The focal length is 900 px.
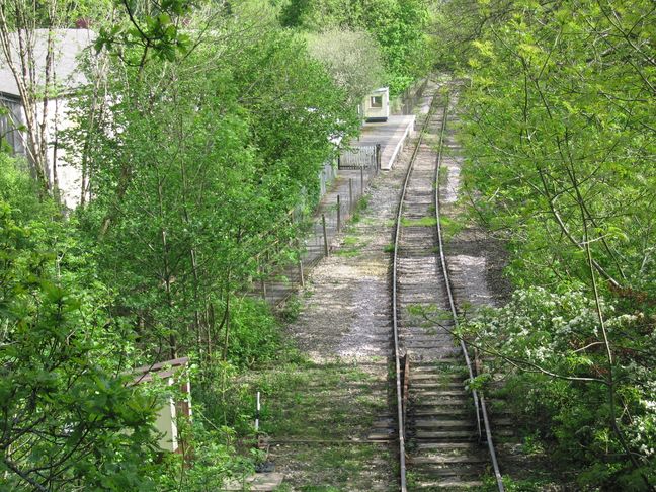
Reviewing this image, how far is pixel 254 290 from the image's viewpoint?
951 inches

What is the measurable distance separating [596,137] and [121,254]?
7.59 metres

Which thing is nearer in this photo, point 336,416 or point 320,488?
point 320,488

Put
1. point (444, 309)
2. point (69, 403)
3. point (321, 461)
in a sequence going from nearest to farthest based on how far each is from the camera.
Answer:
point (69, 403) < point (321, 461) < point (444, 309)

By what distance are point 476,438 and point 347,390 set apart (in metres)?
3.38

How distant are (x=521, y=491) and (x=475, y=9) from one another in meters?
17.2

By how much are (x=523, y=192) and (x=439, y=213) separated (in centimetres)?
1924

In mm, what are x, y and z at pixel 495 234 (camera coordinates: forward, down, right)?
(27438, -356, 5130)

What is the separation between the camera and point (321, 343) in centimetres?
2095

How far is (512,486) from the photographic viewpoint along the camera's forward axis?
13.2 metres

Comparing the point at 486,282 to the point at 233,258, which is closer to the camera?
the point at 233,258

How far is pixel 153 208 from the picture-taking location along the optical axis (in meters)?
14.5

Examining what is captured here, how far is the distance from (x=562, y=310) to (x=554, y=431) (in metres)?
2.40

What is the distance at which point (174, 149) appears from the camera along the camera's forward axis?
14547mm

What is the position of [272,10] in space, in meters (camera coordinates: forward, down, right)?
(61.91, -16.26, -3.81)

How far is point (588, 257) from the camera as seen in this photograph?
30.0 feet

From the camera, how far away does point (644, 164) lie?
43.4ft

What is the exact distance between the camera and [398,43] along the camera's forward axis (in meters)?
62.8

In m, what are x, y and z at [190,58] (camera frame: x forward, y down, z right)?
(21.75, -4.56, -3.33)

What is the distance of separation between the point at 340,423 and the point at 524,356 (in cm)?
512

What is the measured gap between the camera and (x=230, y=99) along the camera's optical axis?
766 inches

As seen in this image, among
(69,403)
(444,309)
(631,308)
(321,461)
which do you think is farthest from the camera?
(444,309)

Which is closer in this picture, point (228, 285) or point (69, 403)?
point (69, 403)
